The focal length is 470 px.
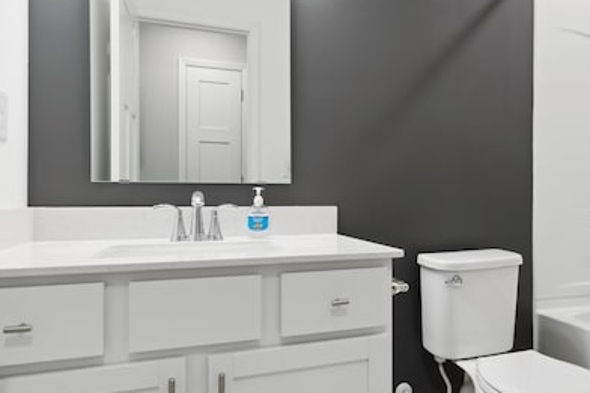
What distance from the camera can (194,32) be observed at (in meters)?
1.65

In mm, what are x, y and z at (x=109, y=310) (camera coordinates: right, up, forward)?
(-391, -247, 1070)

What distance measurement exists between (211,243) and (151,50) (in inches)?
26.4

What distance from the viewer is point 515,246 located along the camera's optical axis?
193 centimetres

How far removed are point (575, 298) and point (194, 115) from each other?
5.87ft

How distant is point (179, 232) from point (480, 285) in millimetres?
1056

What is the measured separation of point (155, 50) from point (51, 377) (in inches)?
41.2

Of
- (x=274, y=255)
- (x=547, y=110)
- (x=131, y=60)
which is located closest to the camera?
(x=274, y=255)

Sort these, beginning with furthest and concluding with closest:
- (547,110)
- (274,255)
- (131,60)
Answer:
1. (547,110)
2. (131,60)
3. (274,255)

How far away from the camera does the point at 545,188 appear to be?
1.96 m

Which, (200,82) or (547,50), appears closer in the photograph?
(200,82)

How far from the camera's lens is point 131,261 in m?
1.07

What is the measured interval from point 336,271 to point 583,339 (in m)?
1.19

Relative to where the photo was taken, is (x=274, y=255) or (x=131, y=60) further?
(x=131, y=60)

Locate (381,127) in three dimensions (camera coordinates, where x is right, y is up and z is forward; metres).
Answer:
(0.34, 0.27, 1.80)

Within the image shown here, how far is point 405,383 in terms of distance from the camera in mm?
1800

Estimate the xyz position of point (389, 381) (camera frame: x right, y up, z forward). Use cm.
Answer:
(25, -49, 122)

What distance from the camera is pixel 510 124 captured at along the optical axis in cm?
193

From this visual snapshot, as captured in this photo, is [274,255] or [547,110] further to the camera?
[547,110]

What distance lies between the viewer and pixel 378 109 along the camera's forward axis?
1797mm

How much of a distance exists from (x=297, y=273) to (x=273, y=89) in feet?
2.58

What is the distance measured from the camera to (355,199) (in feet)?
5.81

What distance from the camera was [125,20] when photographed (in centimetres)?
162
